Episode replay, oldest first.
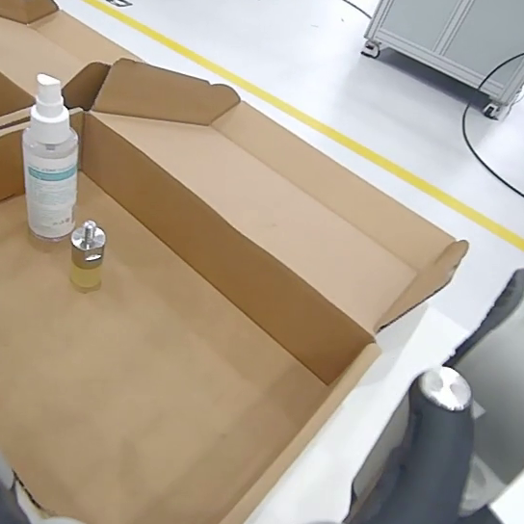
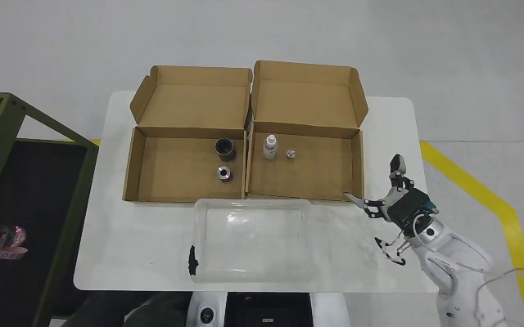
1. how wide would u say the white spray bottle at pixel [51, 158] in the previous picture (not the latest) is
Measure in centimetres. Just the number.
3.9
